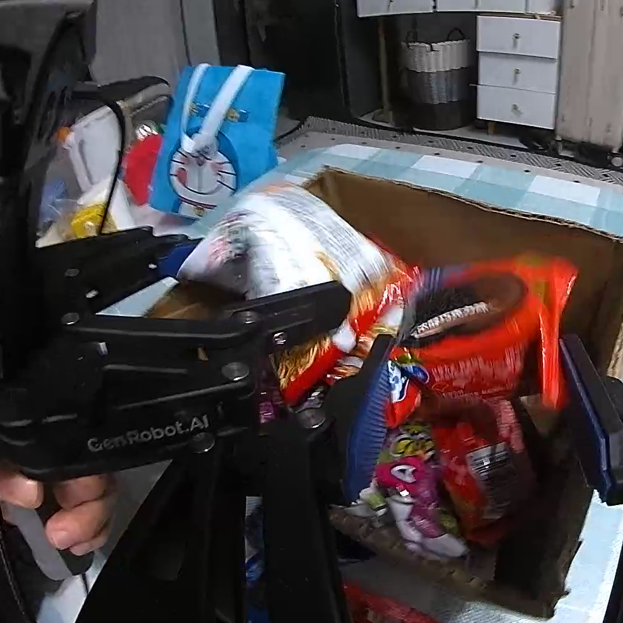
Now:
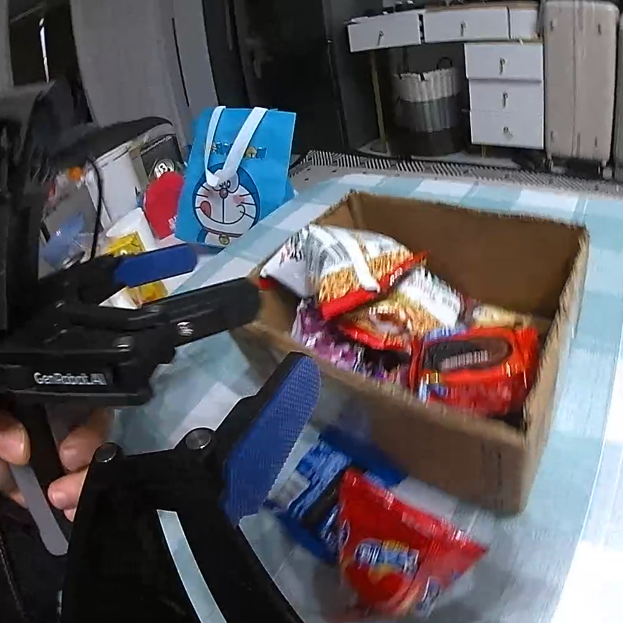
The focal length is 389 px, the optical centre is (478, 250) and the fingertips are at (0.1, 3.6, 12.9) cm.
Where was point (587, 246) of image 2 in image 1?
out of view
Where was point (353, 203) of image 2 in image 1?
[326, 182]
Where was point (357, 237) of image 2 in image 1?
[313, 226]
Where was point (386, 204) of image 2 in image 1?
[368, 186]
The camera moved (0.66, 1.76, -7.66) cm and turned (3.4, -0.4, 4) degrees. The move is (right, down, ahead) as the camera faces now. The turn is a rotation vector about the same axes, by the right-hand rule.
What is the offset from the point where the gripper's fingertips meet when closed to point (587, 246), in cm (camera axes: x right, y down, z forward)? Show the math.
In image 1: out of view, so can't triangulate
Depth by eye ≈ 25.1 cm
Right of the camera ≈ 7.2 cm
Down from the camera ≈ -0.3 cm
From the fingertips = (right, down, depth) - fingertips = (7.2, -0.3, 25.1) - (0.1, 3.6, 12.9) = (7.1, -3.9, 12.2) cm
Would the fingertips close on that exact spot? no
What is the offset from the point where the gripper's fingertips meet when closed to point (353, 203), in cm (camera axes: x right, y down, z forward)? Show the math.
In image 1: (326, 182)
Lens distortion: too large to triangulate
Depth by eye ≈ 33.4 cm
Right of the camera ≈ -11.2 cm
Down from the camera ≈ -4.2 cm
From the fingertips = (right, down, depth) - fingertips = (-11.2, -4.2, 33.4) - (0.1, 3.6, 12.9) = (-11.3, -7.8, 20.5) cm
Would the fingertips close on that exact spot? no
